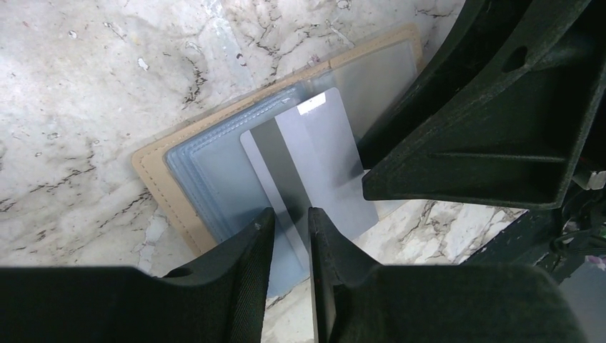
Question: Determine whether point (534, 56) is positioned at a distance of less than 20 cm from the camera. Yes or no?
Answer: yes

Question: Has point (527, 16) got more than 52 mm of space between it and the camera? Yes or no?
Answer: yes

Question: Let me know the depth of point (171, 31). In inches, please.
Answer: approximately 4.9 in

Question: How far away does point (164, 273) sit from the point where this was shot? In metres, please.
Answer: approximately 0.149 m

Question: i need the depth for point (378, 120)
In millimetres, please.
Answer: approximately 176 mm

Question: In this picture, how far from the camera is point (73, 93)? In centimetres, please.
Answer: approximately 11.6 cm

